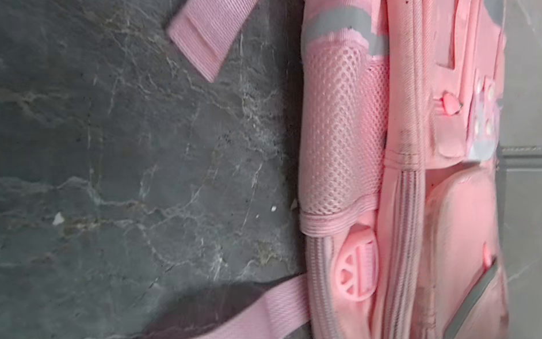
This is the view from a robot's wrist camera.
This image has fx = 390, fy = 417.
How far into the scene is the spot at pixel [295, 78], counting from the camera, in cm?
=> 21.0 centimetres
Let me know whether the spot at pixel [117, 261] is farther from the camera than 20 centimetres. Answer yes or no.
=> no
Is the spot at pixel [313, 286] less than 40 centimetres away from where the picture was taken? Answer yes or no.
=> yes
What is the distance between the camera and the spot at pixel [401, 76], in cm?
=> 18.7 centimetres
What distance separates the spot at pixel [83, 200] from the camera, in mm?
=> 130 millimetres
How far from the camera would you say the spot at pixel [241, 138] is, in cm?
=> 18.1 centimetres
